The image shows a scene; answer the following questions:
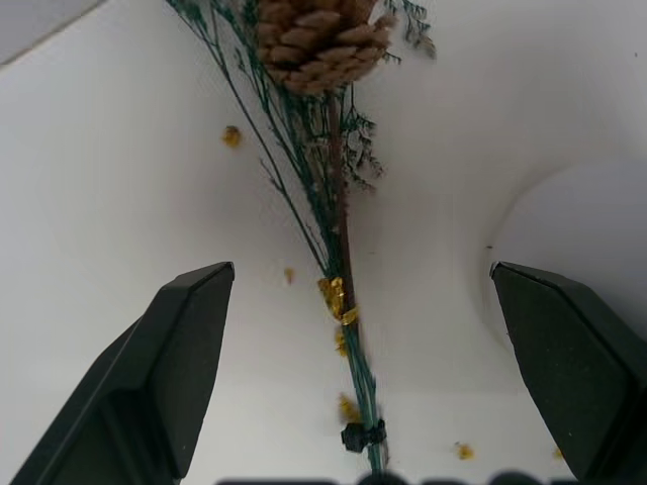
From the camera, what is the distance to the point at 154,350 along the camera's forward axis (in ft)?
0.21

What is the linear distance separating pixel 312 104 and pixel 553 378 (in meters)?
0.11

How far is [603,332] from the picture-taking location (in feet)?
0.22

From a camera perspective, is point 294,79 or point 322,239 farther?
point 322,239

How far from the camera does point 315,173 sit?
14.5 centimetres

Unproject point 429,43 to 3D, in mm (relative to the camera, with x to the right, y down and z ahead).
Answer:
(38, -72, 143)

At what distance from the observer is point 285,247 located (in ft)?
0.51

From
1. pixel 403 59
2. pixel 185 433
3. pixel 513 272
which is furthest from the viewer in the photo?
pixel 403 59

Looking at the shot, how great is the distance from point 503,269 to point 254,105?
100 millimetres

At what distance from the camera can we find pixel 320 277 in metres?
0.16

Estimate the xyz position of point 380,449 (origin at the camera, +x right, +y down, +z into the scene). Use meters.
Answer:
(0.023, 0.085, 0.164)

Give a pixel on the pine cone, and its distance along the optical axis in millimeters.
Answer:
[317, 34], 100 millimeters

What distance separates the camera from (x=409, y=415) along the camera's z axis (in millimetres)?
163

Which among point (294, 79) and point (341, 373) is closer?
point (294, 79)

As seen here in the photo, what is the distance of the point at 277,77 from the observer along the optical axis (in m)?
0.12

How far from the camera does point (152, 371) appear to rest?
6.1 cm

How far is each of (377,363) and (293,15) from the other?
0.414 feet

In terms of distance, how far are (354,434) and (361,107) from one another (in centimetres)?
12.7
